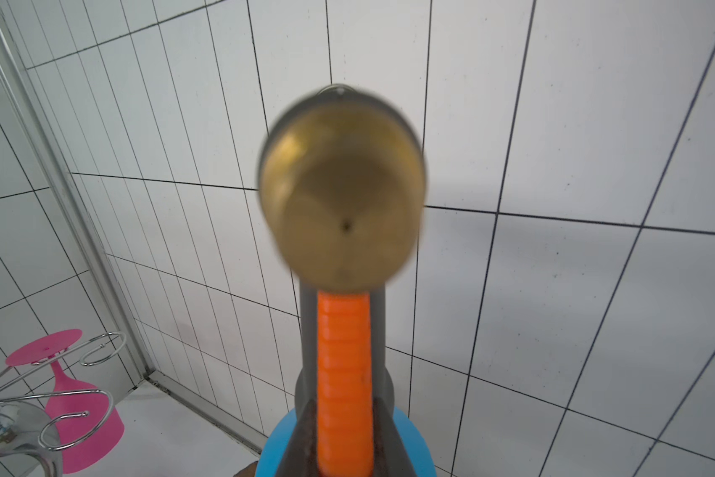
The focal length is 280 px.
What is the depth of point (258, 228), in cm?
35.3
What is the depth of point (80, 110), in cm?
43.8
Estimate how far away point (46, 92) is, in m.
0.467
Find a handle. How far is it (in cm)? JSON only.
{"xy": [349, 451], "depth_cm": 6.0}
